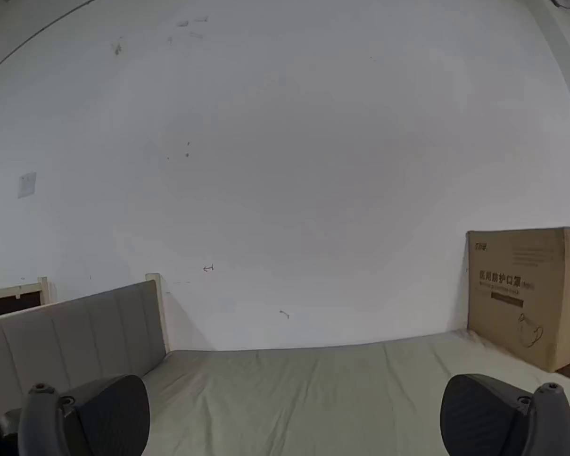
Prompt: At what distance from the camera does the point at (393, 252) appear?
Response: The camera is 113.7 cm from the point at (393, 252).

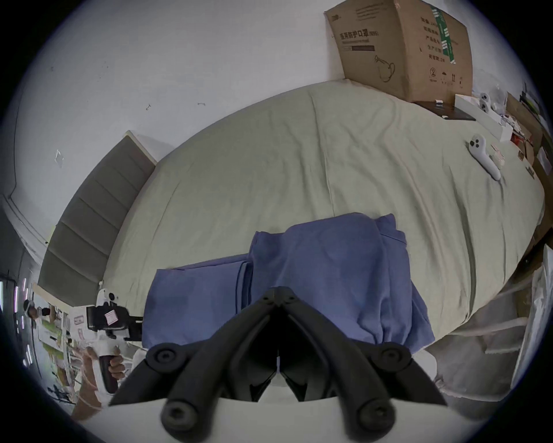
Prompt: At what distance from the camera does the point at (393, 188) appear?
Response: The camera is 21.5 cm from the point at (393, 188).

